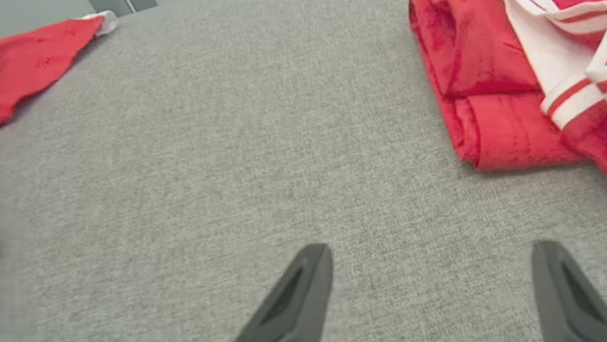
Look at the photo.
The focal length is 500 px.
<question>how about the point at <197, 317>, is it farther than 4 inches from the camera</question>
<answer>Yes</answer>
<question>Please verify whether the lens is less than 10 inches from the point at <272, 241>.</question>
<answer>Yes</answer>
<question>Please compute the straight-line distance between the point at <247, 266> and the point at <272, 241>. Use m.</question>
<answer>Straight line: 0.011 metres.</answer>
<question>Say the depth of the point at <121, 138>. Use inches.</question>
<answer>Its depth is about 9.3 inches.</answer>
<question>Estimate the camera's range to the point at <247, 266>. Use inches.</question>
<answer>About 6.5 inches.</answer>
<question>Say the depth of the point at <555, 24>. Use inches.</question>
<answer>Somewhere near 7.3 inches.</answer>
